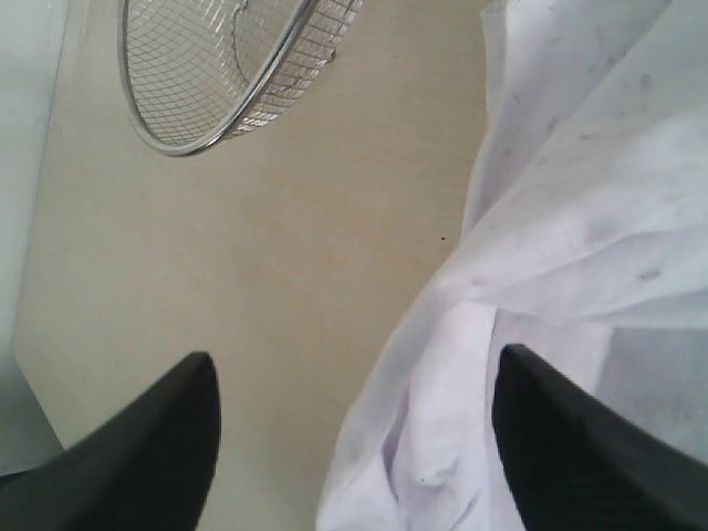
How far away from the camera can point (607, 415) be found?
0.285 feet

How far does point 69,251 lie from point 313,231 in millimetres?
393

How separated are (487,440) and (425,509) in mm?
141

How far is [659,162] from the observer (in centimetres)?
18.2

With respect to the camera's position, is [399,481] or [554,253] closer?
[554,253]

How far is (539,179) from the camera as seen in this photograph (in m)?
0.207

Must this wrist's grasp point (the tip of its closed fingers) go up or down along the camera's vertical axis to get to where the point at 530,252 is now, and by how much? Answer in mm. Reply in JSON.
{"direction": "up", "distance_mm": 30}

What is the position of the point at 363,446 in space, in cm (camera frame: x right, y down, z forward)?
(0.5, 9.7, 25.9)

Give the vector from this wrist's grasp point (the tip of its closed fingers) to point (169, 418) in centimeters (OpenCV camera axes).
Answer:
(-3.1, -0.5, -3.1)

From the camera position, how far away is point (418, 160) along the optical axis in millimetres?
250

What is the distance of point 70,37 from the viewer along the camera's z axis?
619 millimetres

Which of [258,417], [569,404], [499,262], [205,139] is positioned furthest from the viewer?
[258,417]

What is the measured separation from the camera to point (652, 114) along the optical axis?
7.33 inches

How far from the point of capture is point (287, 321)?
0.311 m

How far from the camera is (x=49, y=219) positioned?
0.632 m

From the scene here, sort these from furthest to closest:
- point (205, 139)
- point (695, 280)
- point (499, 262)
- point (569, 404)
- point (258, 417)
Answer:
point (258, 417) > point (205, 139) > point (499, 262) > point (695, 280) > point (569, 404)

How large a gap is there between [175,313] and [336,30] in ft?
0.780

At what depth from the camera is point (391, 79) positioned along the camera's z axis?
26.7 cm

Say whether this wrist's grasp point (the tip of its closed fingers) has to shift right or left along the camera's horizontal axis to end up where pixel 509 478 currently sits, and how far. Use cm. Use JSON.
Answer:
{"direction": "right", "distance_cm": 2.7}

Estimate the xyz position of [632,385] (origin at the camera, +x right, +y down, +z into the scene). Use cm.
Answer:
(9.2, 4.7, 18.2)

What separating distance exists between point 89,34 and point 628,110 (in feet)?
1.835

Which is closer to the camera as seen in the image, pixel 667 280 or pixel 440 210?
pixel 667 280

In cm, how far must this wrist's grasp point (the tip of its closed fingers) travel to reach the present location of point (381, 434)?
14.4

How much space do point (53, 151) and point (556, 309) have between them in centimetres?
61.7

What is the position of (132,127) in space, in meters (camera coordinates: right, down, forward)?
(-0.193, -0.100, 0.481)

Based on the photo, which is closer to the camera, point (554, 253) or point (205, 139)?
point (554, 253)

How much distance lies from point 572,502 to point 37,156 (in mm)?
725
